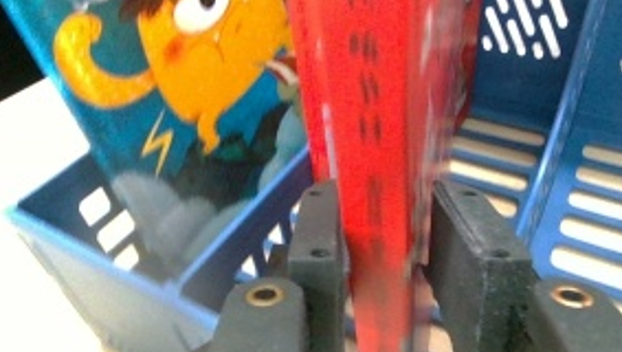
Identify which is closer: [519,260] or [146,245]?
[519,260]

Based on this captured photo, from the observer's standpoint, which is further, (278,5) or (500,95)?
(500,95)

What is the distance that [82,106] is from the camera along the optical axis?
7.21 inches

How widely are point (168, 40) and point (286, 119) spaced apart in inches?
3.21

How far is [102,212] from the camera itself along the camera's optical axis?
214mm

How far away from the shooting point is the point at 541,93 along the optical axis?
30.3cm

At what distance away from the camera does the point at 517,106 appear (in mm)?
318

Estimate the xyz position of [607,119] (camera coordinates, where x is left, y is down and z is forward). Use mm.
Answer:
(-187, -35, 288)

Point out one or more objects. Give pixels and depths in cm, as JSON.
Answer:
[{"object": "orange cartoon monster", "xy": [179, 71], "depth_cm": 20.8}, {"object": "red book", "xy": [376, 148], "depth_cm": 7.3}]

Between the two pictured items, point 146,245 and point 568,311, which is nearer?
point 568,311

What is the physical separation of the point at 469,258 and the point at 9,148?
39.3 centimetres

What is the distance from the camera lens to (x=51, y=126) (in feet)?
1.29

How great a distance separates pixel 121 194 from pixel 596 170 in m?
0.26

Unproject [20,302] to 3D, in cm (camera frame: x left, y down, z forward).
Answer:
(15.2, 6.7, 25.8)

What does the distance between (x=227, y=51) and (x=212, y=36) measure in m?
0.01

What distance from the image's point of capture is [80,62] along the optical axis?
0.587 feet

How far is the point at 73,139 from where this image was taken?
375 millimetres

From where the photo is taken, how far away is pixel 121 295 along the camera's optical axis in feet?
0.53
